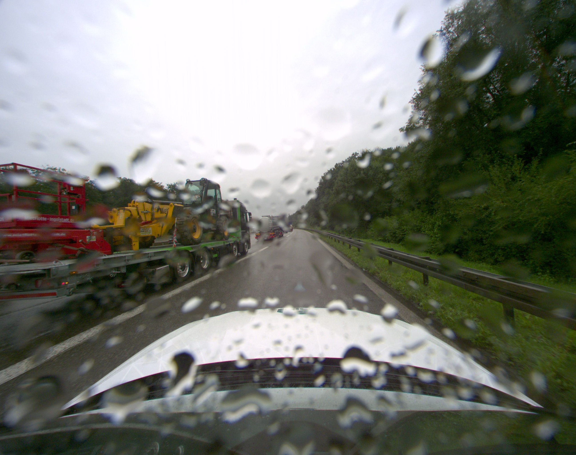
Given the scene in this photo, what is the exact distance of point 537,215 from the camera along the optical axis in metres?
6.22

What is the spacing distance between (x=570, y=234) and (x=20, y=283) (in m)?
12.5

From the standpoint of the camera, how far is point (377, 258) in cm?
935

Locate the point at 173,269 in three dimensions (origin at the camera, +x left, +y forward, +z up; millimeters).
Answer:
(3105, 5650, -1116)

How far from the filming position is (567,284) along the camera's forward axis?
577 centimetres

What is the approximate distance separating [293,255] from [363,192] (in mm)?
18484

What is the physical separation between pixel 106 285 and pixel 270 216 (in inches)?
1080

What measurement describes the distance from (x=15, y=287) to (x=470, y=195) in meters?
12.1

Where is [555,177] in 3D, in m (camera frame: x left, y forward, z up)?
(-7.07, 5.78, 1.28)

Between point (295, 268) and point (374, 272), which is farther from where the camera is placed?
point (295, 268)

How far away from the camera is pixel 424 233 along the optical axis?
13.2 m

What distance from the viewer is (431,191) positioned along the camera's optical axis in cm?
1306

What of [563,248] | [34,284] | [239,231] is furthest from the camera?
[239,231]

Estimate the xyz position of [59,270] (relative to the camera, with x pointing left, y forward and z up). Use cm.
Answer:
(347, 322, -65)

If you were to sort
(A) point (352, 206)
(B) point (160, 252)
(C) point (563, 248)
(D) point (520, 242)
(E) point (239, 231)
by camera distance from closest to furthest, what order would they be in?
(B) point (160, 252) → (C) point (563, 248) → (D) point (520, 242) → (E) point (239, 231) → (A) point (352, 206)

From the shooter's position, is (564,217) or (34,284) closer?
(34,284)

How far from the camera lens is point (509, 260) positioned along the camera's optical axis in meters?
8.28

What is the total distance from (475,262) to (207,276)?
11.5m

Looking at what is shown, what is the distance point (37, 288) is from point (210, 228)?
232 inches

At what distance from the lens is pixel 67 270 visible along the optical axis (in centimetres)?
338

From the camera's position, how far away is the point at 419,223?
13921mm

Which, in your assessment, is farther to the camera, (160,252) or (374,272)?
(374,272)

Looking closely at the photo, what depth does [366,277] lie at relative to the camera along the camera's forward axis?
6225 millimetres
